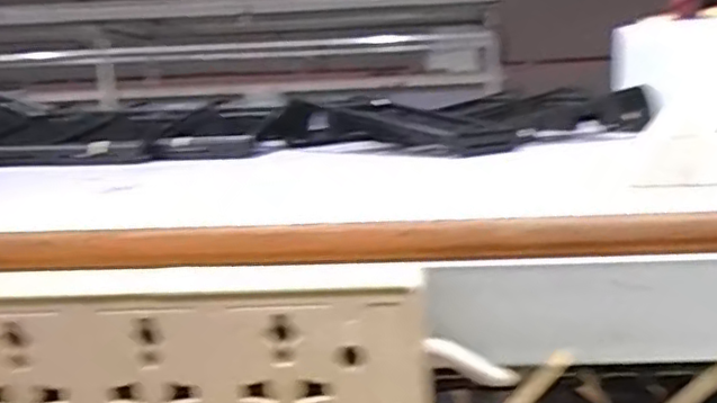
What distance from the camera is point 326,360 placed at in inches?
9.65

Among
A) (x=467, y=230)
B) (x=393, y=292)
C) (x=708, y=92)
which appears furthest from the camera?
(x=708, y=92)

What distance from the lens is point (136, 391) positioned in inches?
10.00

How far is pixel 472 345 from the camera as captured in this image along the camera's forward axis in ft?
0.865

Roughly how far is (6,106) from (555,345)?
697 millimetres

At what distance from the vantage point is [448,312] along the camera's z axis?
10.22 inches

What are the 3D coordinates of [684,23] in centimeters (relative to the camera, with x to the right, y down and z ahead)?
(32.8, -17.9, 72.7)

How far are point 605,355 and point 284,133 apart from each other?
44.1 centimetres

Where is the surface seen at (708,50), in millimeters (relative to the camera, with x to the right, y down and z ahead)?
(351, -152, 724)

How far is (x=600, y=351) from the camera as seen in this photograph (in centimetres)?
27.0

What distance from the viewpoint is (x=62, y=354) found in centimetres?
25.3

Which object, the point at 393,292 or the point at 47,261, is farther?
the point at 47,261

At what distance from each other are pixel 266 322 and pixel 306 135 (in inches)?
17.29

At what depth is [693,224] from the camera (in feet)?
0.865

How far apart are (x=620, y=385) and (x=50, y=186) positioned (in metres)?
0.984

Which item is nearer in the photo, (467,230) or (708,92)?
(467,230)

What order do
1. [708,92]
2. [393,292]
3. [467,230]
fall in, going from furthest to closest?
[708,92]
[467,230]
[393,292]

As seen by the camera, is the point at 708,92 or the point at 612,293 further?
the point at 708,92

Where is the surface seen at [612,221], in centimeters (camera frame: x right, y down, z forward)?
(9.3, 0.7, 26.5)

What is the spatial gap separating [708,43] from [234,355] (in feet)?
2.131

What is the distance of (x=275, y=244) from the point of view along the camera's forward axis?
0.273 metres

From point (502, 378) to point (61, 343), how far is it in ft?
0.508

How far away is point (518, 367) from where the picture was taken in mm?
271
